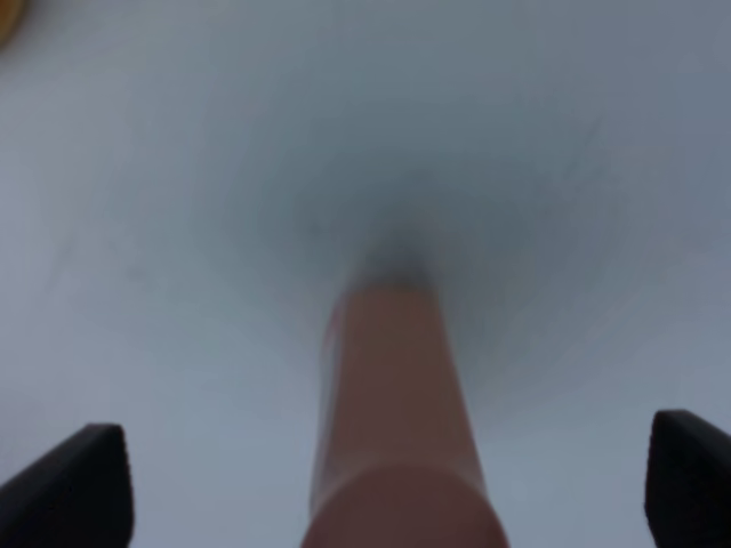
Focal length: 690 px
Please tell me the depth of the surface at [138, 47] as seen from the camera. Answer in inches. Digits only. 6.6
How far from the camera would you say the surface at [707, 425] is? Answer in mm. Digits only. 109
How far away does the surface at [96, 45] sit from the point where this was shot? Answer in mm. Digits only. 169
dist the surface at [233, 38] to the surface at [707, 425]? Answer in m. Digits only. 0.132
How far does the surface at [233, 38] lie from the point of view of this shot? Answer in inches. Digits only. 6.6
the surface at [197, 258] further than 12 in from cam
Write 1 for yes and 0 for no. 0
